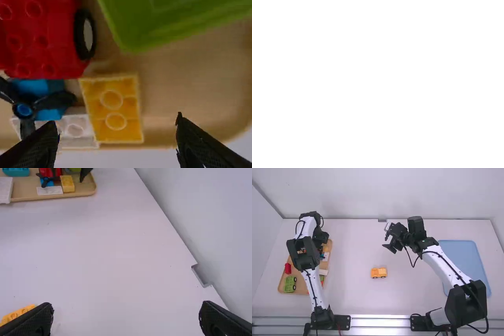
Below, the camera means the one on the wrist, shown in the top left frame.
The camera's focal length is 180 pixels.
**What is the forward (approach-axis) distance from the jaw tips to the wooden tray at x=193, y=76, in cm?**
2.7 cm

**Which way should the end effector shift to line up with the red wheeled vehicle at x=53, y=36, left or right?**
Left

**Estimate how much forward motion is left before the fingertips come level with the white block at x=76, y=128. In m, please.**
0.026 m

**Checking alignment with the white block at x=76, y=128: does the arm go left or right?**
Left

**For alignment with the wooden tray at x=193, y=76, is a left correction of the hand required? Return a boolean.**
False

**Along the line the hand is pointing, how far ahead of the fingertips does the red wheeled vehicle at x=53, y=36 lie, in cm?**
0.8 cm

